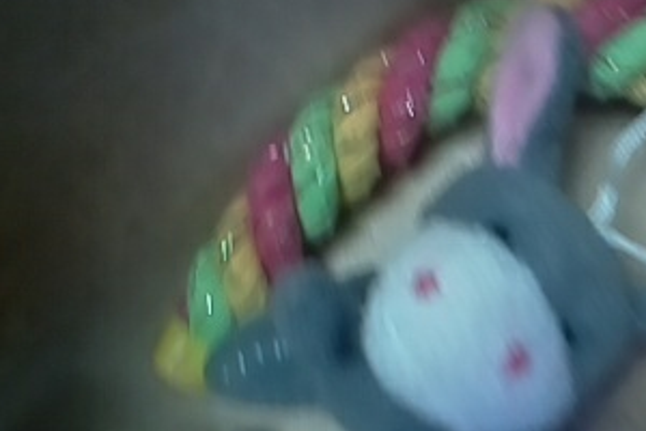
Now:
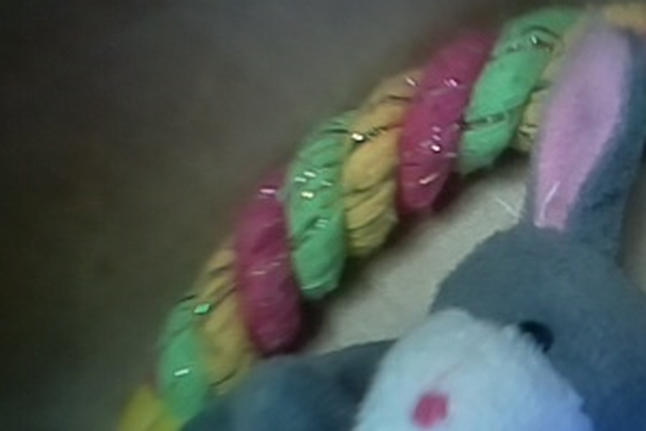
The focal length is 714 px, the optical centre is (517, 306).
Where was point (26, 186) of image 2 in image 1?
[72, 157]
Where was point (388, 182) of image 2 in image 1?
[372, 142]
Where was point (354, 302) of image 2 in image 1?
[346, 245]
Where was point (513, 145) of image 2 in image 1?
[471, 107]
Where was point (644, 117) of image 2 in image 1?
[574, 75]
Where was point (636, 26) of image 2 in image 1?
[563, 5]
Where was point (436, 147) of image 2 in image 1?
[410, 112]
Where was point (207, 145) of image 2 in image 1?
[219, 119]
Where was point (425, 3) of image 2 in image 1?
out of view
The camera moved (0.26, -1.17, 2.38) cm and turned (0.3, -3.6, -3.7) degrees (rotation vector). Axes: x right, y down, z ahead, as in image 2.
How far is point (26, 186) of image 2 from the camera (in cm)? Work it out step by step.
In image 1: (72, 157)
Lens distortion: too large to triangulate
Depth ≈ 9.0 cm
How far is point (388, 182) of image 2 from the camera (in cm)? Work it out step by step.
In image 1: (372, 142)
Lens distortion: small
With the camera's turn undone = (372, 142) rotated by (-0.3, 3.6, 3.7) degrees = (429, 140)
Disparity in y = 140 - 182 = -42 px
Pixels from centre = 140 - 306 = -166 px
Depth = (focal length × move down - pixels from centre × move ahead) / disparity = (714 × (-1.17) - (-166) × 2.38) / (-42) = (-835.38 - (-395.08)) / (-42) = -440.3 / (-42) = 10.5 cm
